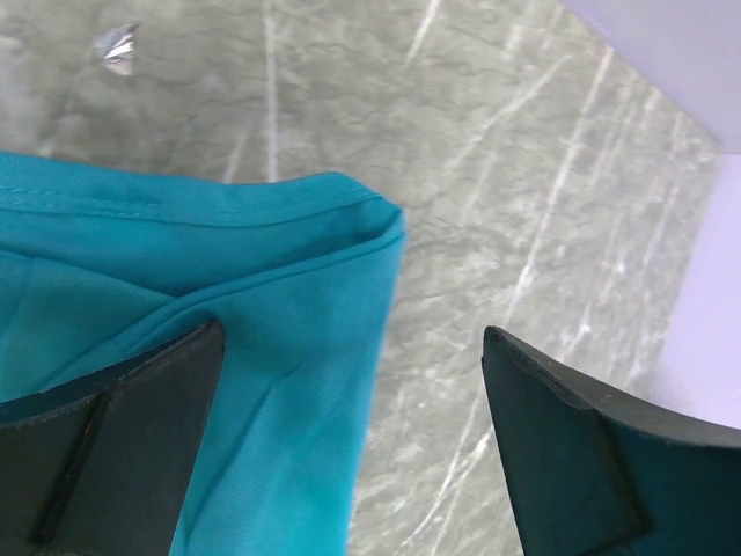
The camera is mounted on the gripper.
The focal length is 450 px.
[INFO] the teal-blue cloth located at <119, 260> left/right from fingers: Left by 7 cm.
